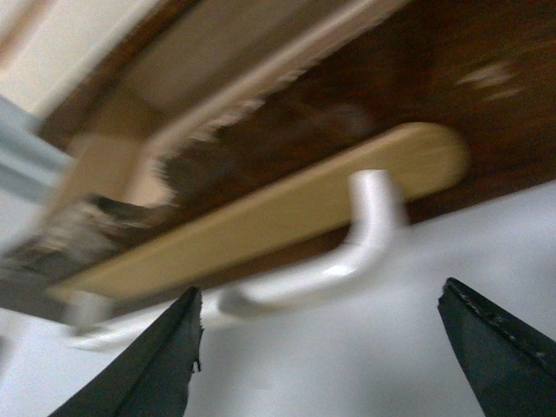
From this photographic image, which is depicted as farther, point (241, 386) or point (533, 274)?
point (241, 386)

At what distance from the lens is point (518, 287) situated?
0.697ft

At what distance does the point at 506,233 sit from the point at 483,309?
0.595 feet

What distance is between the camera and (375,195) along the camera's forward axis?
0.110 metres

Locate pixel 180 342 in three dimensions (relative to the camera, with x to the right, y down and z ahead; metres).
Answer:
(-0.023, 0.031, 0.082)

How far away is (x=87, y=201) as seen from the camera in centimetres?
14.5

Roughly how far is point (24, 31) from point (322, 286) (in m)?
0.233

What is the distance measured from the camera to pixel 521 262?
8.57 inches

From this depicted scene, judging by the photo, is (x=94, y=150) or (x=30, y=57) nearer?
(x=30, y=57)

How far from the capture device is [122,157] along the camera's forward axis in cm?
30.3

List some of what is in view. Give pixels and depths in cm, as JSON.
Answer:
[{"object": "handle", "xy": [347, 260], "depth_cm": 10.8}]

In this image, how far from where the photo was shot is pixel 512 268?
21.9 centimetres

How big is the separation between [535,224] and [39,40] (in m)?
0.335

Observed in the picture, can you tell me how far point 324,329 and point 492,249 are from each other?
13.6 cm

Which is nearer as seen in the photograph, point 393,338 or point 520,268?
point 520,268

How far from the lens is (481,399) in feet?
0.279

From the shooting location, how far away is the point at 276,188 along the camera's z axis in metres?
0.115

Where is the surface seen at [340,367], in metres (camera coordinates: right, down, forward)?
(0.046, 0.115, 0.256)
